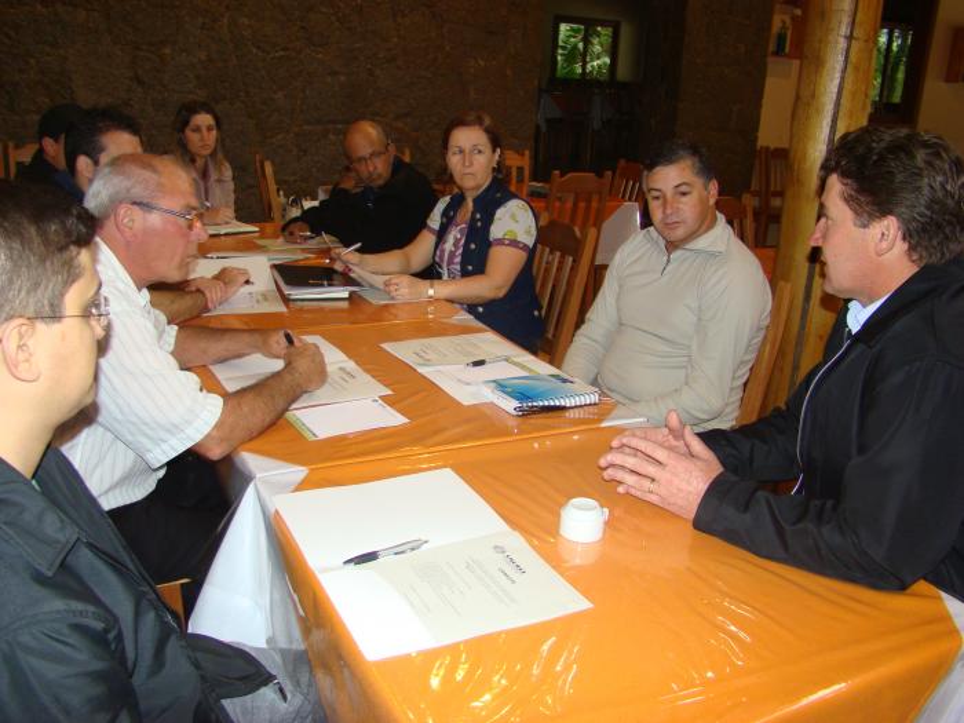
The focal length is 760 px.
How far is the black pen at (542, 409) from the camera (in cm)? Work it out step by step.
Edges: (511, 411), (573, 407)
Real size parallel to the image plane ≈ 11.9 cm
Size in the image = √((573 - 511)² + (411 - 407)²) = 62 px
Depth = focal length · real size / size in the image = 760 · 11.9 / 62 = 145.9 cm
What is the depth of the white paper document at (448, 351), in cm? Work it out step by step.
Edges: (381, 344), (533, 357)
Real size parallel to the image plane ≈ 37.4 cm
Size in the image = √((533 - 381)² + (357 - 344)²) = 153 px
Depth = focal length · real size / size in the image = 760 · 37.4 / 153 = 185.8 cm
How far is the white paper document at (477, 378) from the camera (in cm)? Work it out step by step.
Edges: (439, 387), (555, 369)
Real size parallel to the image plane ≈ 26.2 cm
Size in the image = √((555 - 439)² + (387 - 369)²) = 117 px
Depth = focal length · real size / size in the image = 760 · 26.2 / 117 = 170.2 cm
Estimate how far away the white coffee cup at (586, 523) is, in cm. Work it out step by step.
Edges: (559, 519), (607, 519)
Real size parallel to the image plane ≈ 6.6 cm
Size in the image = 607 - 559 = 48 px
Depth = focal length · real size / size in the image = 760 · 6.6 / 48 = 104.5 cm
